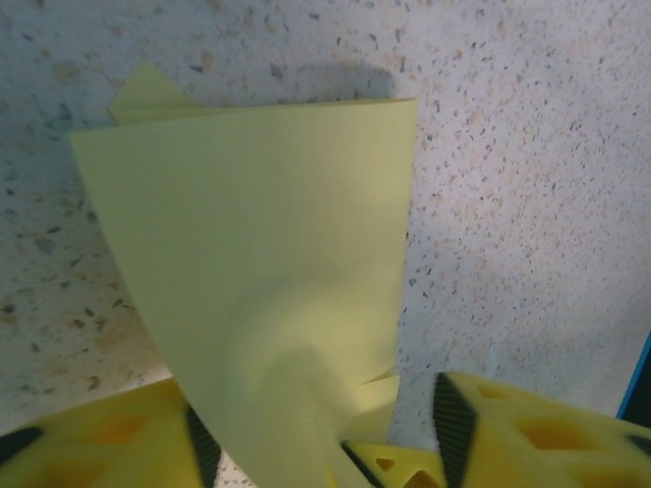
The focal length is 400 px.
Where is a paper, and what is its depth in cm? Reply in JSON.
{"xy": [254, 223], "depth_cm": 10.5}
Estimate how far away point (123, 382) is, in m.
0.096
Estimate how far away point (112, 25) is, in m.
0.075
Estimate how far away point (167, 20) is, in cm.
8.1
